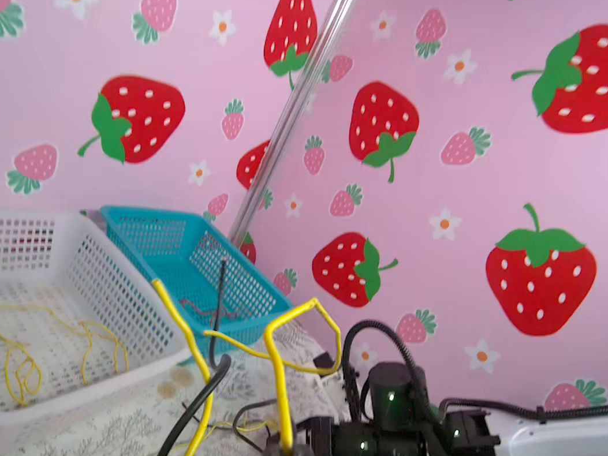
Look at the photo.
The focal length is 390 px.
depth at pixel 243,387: 66 centimetres
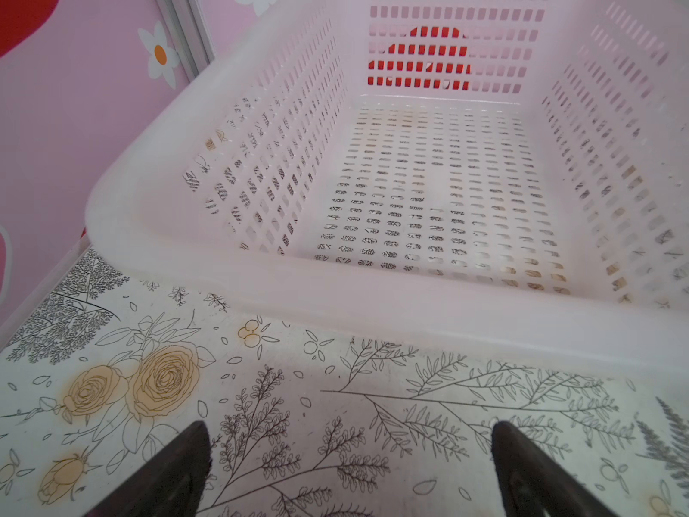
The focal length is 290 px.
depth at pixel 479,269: 19 centimetres
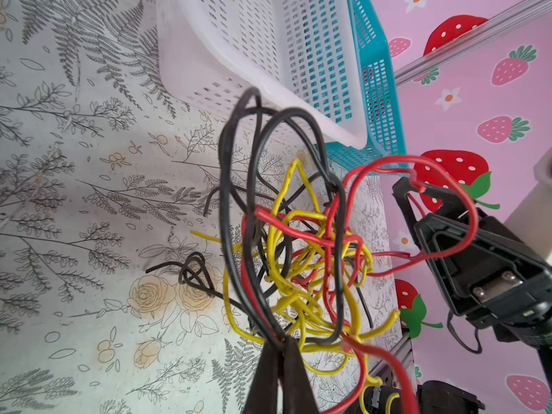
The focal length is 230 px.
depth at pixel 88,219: 16 centimetres
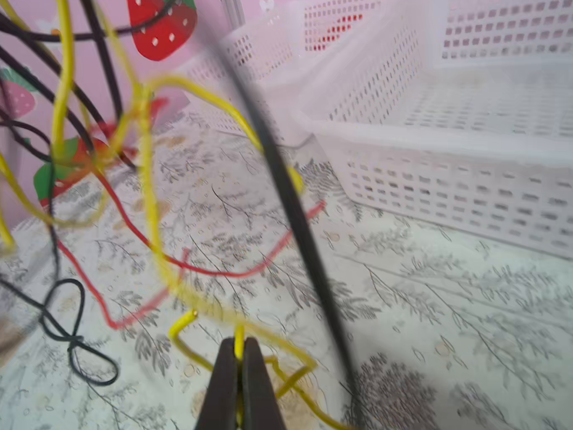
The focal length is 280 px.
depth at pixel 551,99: 33 centimetres
